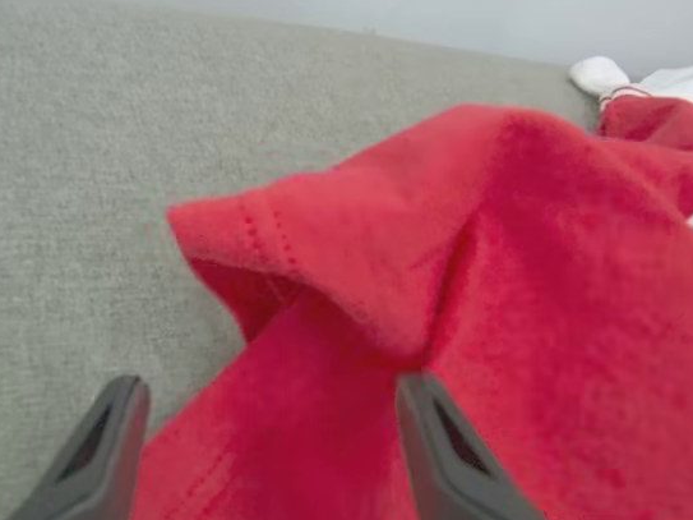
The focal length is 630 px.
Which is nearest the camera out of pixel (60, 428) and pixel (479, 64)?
pixel (60, 428)

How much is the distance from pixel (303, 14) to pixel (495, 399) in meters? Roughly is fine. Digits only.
0.40

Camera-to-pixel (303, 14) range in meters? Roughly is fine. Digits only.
0.47

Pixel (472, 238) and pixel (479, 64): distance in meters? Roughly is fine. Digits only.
0.22

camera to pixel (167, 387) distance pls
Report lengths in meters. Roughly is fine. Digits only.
0.14

